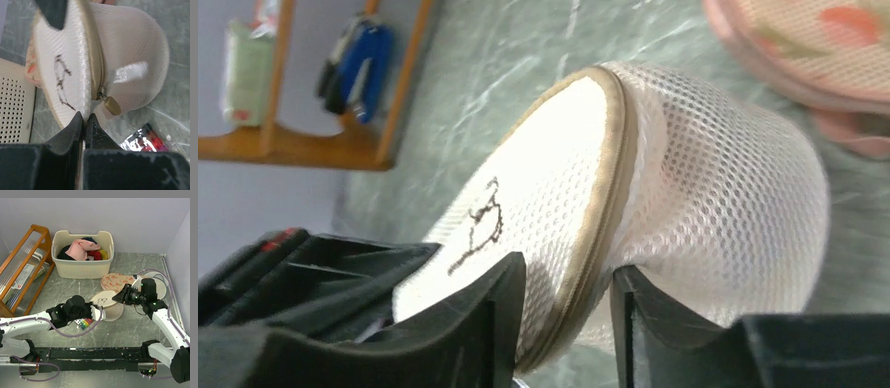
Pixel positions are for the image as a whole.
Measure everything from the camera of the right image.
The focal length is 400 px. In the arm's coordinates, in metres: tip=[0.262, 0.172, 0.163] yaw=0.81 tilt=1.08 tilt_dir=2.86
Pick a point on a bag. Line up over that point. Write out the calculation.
Bag: pixel (731, 186)
Spot straight below the gripper: (567, 262)
Offset right in the image ≈ 0.047 m
Offset up in the image ≈ 0.028 m
Image right, in the arm's axes = (cos(yaw), sin(yaw)) = (cos(0.81), sin(0.81)) = (0.689, 0.724)
Image up, in the arm's axes = (-sin(yaw), cos(yaw)) = (-0.724, 0.689)
Move = offset right × image right + offset up × image up = 0.047 × (0.689, 0.724) + 0.028 × (-0.724, 0.689) = (0.012, 0.053) m
Target = tip + move = (0.262, 0.172) + (0.012, 0.053) = (0.274, 0.225) m
Distance to move = √(0.012² + 0.053²) = 0.054 m
Lined up before moving (within 0.02 m)? 0.054 ≥ 0.02, so no
